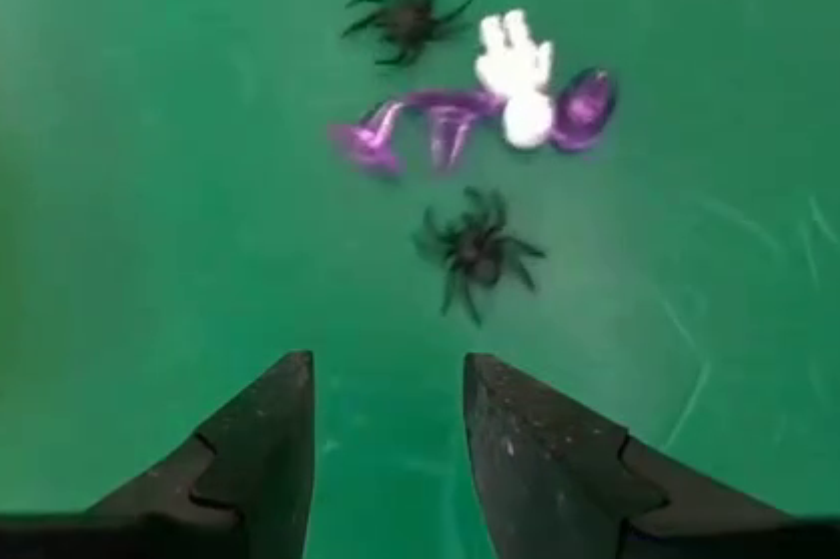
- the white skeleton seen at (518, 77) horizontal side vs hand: Right.
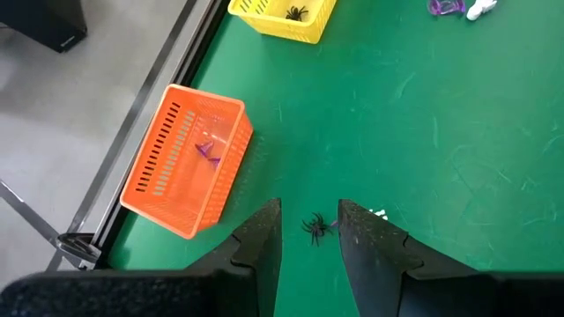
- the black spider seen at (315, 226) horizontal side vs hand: Right.
